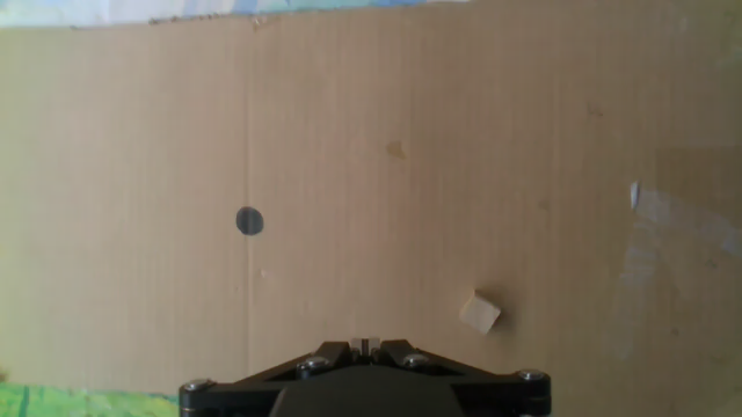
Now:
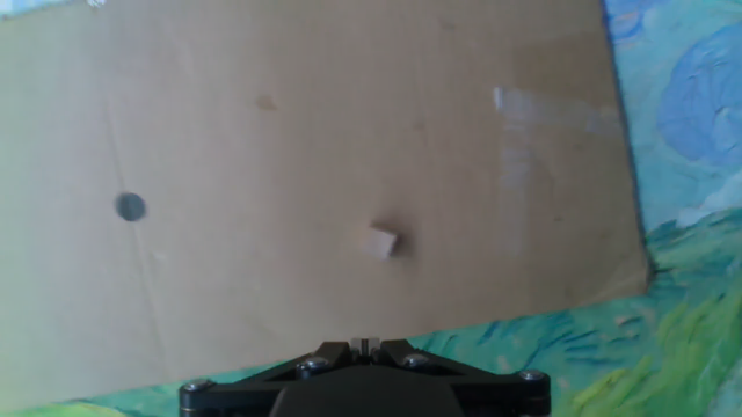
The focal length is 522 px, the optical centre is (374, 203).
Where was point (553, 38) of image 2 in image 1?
[705, 147]
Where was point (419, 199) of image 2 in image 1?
[528, 278]
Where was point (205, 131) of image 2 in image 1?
[334, 166]
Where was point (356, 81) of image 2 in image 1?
[490, 148]
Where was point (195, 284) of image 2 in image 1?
[289, 308]
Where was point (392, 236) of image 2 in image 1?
[496, 310]
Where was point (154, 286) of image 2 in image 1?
[251, 301]
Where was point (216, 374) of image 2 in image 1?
hidden
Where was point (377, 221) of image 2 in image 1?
[481, 290]
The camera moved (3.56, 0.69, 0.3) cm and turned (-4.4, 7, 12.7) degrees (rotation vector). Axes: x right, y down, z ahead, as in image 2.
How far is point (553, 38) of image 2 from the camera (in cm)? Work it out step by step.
Match in image 1: (705, 147)
Lens distortion: small
Without the rotation = (705, 147) rotated by (4.4, -7, -12.7) degrees = (603, 50)
Shift in x = 603 - 553 = 50 px
Pixels from centre = 603 - 374 = 229 px
Depth = (focal length × move right - pixels from centre × move ahead) / shift = (522 × 3.56 - 229 × 0.3) / 50 = (1858.32 - 68.7) / 50 = 1789.62 / 50 = 35.8 cm
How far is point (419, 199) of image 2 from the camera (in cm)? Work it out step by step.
Match in image 1: (528, 278)
Lens distortion: small
Without the rotation = (528, 278) rotated by (4.4, -7, -12.7) degrees = (468, 209)
Shift in x = 468 - 419 = 49 px
Pixels from centre = 468 - 374 = 94 px
Depth = (focal length × move right - pixels from centre × move ahead) / shift = (522 × 3.56 - 94 × 0.3) / 49 = (1858.32 - 28.2) / 49 = 1830.12 / 49 = 37.3 cm
